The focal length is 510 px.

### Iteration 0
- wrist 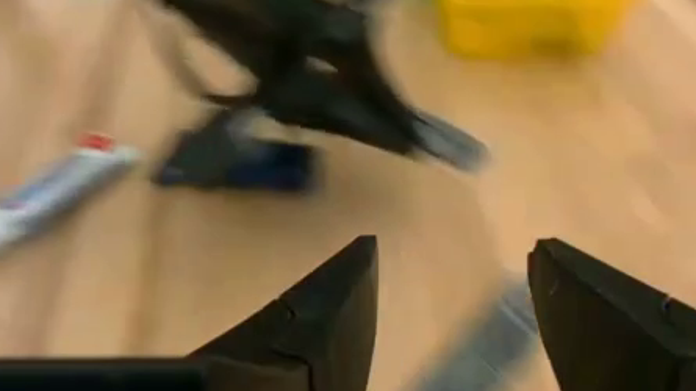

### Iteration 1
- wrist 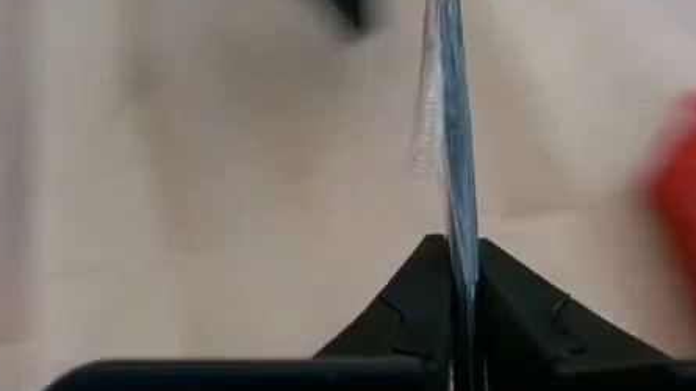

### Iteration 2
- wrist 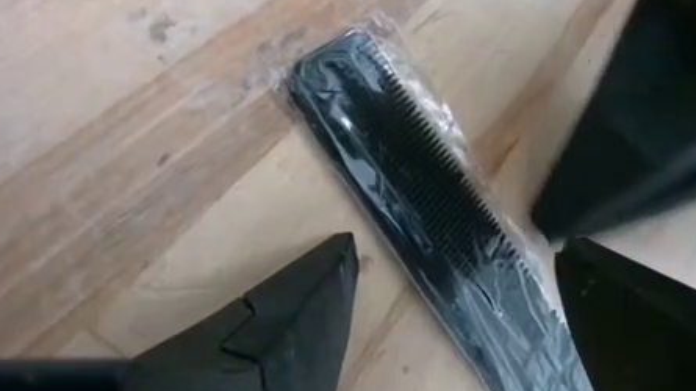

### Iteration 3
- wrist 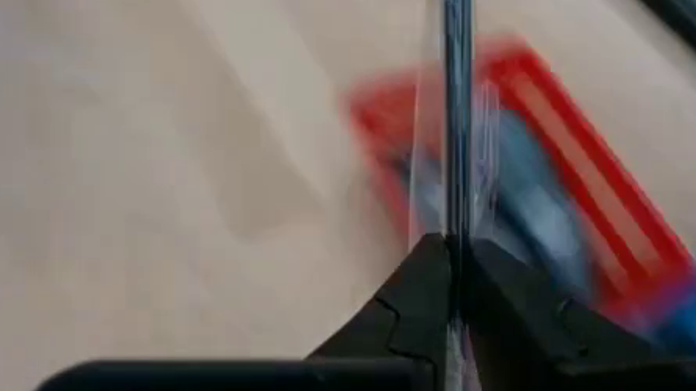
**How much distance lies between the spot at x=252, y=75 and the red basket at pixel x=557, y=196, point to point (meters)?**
0.202

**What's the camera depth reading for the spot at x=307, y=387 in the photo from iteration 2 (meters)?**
0.078

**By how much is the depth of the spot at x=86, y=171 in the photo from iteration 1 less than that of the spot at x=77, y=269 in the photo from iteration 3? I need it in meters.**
0.062

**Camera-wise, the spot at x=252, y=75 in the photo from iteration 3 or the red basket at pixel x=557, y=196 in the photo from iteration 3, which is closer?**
red basket at pixel x=557, y=196 in the photo from iteration 3

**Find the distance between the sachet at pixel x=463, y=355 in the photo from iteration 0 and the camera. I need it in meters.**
0.251

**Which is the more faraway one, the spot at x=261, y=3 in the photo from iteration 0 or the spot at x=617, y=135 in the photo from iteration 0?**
spot at x=617, y=135 in the photo from iteration 0

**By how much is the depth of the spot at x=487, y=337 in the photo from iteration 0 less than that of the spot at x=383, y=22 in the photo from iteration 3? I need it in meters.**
0.108

